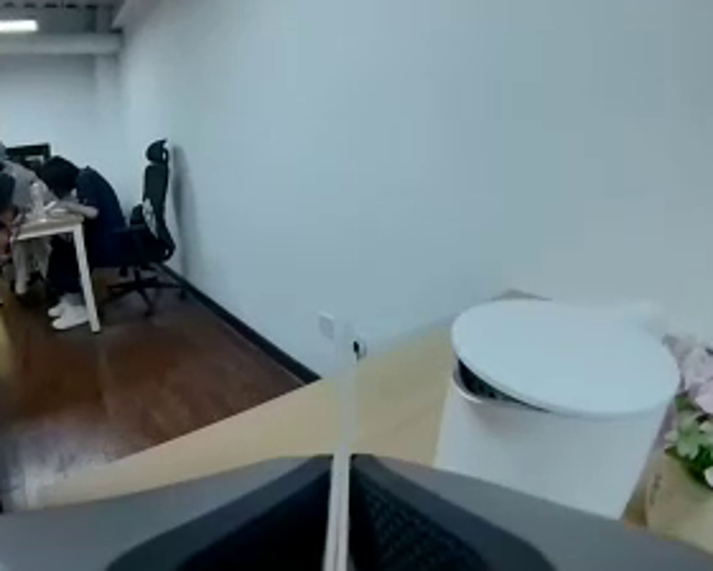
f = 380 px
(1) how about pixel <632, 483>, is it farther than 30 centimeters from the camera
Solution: No
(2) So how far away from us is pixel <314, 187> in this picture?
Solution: 143.8 centimeters
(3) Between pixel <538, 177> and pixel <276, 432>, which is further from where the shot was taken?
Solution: Pixel <538, 177>
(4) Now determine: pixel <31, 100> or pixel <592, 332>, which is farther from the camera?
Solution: Pixel <31, 100>
